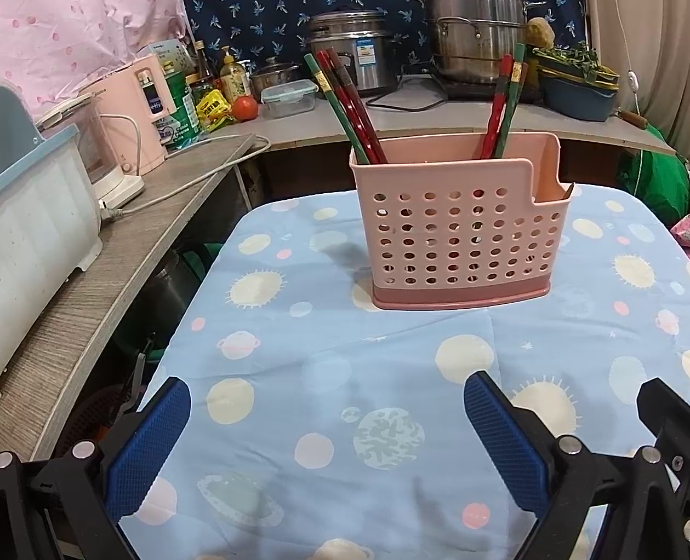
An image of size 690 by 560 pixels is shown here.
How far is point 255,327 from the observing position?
0.335 metres

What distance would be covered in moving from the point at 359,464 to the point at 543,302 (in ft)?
0.754

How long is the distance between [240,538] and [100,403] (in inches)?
20.03

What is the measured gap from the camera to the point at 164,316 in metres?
0.565

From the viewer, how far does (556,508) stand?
4.7 centimetres

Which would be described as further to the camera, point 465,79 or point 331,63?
point 465,79

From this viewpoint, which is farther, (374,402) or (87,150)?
(87,150)

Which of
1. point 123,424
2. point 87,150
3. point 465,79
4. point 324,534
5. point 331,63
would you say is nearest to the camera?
point 123,424

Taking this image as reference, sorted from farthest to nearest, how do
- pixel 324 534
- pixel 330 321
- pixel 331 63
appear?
pixel 330 321 → pixel 331 63 → pixel 324 534

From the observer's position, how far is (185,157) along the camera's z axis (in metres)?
0.625

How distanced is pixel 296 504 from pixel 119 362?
1.800 ft

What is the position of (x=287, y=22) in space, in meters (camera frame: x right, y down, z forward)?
(-0.189, -0.917, 0.930)

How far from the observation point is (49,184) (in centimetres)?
25.9

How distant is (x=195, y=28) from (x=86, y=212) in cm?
108.6

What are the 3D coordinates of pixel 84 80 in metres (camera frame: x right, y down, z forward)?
(-0.635, -0.496, 0.531)

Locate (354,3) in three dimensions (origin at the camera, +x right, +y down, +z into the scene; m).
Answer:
(0.051, -0.938, 0.856)

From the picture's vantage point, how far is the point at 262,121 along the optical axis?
2.679ft

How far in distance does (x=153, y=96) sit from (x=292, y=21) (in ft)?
2.092

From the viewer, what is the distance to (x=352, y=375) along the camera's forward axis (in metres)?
0.278

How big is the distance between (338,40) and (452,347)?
33.20 inches

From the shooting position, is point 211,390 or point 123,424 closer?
point 123,424

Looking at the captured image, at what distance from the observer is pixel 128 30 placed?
658 millimetres

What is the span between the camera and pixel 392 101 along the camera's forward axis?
780 millimetres
